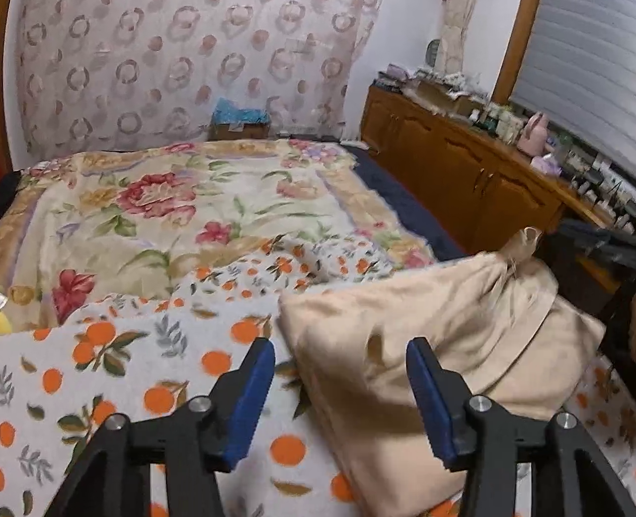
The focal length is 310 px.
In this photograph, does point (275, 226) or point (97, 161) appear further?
point (97, 161)

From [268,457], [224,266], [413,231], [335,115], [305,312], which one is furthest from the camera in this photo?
[335,115]

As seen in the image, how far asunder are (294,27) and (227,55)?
424 millimetres

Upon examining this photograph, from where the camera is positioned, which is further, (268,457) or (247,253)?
(247,253)

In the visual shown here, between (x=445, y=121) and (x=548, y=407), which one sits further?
(x=445, y=121)

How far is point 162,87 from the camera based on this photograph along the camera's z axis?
1.376 m

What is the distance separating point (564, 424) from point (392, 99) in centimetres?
200.2

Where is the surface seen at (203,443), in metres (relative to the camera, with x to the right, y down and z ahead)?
(-0.031, 0.048, 0.065)

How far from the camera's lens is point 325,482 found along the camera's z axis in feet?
0.471

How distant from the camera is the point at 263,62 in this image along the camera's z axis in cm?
152.9

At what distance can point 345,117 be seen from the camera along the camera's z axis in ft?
6.503

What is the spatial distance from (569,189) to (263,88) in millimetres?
1730

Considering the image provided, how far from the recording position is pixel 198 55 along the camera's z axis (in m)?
1.351

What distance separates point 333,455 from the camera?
0.157 m

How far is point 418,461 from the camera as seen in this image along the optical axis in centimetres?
14.4

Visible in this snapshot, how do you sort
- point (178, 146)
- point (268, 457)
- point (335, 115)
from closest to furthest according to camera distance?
1. point (268, 457)
2. point (178, 146)
3. point (335, 115)

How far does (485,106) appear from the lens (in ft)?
4.592

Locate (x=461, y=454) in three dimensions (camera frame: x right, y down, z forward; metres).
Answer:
(0.035, 0.049, 0.058)

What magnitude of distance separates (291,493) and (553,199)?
1.283m

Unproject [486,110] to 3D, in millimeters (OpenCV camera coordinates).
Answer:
(941, -861, 1403)

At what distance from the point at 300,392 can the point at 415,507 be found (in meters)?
0.105

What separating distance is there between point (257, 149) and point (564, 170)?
1405 millimetres

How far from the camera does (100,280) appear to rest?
521 mm
